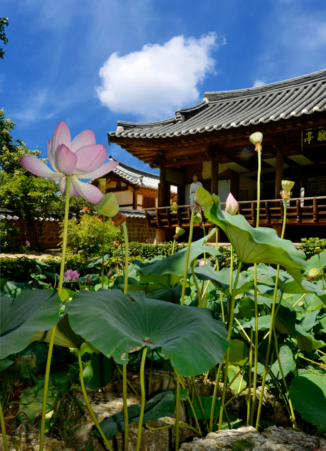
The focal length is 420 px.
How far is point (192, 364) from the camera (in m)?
1.051
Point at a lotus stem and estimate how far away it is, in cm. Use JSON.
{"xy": [227, 351], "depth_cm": 140.9}
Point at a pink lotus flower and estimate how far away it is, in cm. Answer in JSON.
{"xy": [72, 162], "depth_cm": 117.7}
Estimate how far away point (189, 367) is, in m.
1.041
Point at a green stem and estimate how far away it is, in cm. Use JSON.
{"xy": [54, 328], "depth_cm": 112.1}
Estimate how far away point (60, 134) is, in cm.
121.3
